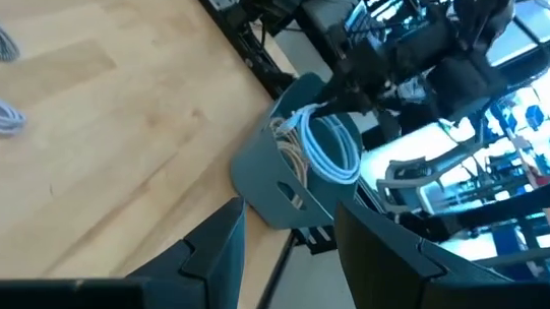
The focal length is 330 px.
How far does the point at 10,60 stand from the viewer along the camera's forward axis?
0.34 m

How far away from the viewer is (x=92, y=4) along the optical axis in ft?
1.47

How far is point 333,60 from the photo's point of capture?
101.3 centimetres

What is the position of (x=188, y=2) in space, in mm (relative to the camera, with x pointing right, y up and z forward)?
(-167, 293, 621)

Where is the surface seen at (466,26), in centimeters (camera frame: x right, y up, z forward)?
(22.8, 15.3, 40.1)

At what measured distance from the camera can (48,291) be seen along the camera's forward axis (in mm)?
34

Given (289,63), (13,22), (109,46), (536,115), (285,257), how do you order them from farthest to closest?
(536,115) > (289,63) > (285,257) > (109,46) > (13,22)

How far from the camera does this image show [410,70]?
1.449 feet

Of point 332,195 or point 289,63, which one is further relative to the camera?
point 289,63

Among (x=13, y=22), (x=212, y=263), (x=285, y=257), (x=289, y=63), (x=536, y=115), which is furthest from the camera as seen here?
(x=536, y=115)

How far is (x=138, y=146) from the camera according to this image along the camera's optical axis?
415 millimetres

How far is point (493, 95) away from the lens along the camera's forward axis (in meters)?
0.41

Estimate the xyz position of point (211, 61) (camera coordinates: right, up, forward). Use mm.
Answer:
(-118, 173, 604)

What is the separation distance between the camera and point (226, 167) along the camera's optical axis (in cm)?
52.3

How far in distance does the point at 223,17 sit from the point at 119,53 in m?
0.27

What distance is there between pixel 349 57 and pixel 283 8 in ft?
0.82

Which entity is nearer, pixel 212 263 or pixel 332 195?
pixel 212 263

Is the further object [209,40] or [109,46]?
[209,40]

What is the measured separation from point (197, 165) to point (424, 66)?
13.39 inches

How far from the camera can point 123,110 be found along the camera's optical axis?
419 mm

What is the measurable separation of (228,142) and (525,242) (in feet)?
13.27

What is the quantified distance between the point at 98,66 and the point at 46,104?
9.2cm

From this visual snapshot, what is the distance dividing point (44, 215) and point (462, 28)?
50.7cm
